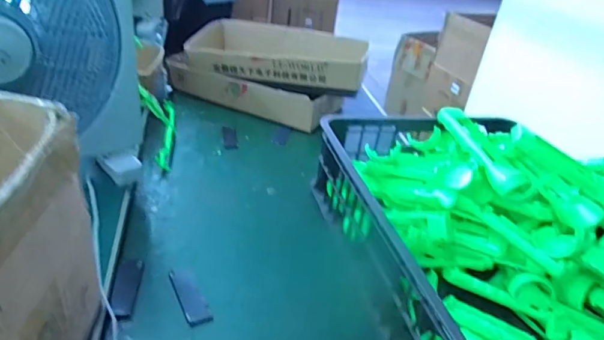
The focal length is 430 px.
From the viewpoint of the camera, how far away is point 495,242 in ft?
1.907

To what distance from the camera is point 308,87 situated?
1.041 meters

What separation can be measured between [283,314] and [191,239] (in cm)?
20.6

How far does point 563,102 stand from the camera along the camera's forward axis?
60.13 inches

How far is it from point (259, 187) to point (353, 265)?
0.278 m

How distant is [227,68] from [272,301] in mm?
667

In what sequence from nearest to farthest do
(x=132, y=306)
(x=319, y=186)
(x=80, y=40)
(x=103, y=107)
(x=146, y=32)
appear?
(x=132, y=306) < (x=80, y=40) < (x=103, y=107) < (x=319, y=186) < (x=146, y=32)

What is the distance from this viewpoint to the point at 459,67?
91.88 inches

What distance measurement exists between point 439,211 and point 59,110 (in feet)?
1.460

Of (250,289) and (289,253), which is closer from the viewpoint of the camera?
(250,289)

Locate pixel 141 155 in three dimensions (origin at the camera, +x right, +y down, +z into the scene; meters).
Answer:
(-0.321, -0.029, 0.870)

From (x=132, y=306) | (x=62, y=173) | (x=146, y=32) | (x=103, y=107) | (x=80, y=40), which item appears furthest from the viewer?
(x=146, y=32)

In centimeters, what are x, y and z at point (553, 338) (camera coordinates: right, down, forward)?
(31.0, 20.8, 53.6)

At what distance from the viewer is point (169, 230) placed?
27.32 inches

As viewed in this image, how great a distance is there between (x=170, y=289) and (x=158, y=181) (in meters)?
0.281

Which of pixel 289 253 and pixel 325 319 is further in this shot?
pixel 289 253

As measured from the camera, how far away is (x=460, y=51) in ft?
7.536

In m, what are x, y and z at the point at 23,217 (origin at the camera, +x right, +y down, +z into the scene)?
(-0.182, 0.031, 0.284)

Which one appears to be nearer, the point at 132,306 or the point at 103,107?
the point at 132,306

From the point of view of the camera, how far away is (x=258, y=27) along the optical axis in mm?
1239

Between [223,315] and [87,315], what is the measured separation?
16.9 centimetres

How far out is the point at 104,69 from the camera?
654 millimetres

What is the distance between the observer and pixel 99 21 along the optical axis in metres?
0.622
